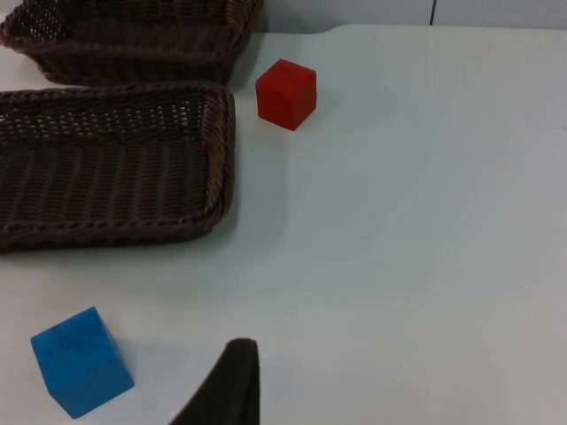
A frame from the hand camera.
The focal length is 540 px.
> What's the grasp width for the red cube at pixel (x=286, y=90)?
2.9 in
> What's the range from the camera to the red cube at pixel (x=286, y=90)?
22.0 in
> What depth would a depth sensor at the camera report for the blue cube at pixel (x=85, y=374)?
14.5 in
